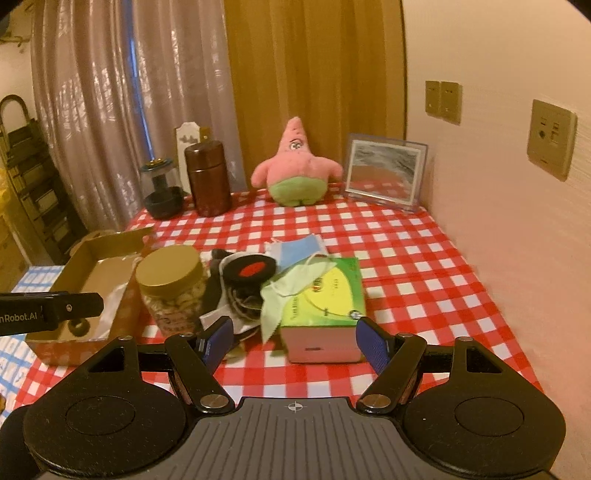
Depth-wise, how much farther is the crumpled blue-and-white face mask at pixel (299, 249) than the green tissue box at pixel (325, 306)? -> ~0.120 m
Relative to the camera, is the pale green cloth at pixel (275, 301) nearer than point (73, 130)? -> yes
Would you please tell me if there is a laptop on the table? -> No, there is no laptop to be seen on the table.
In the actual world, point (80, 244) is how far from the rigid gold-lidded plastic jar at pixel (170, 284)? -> ~0.447 m
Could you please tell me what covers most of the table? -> Most of the table is covered by a red and white checked tablecloth.
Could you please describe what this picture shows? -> A robot gripper is in front of a table holding a pink plush toy, a picture frame, a jar with a gold lid, a green and pink box and other household items.
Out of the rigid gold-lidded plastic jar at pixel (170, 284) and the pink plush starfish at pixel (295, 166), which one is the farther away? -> the pink plush starfish
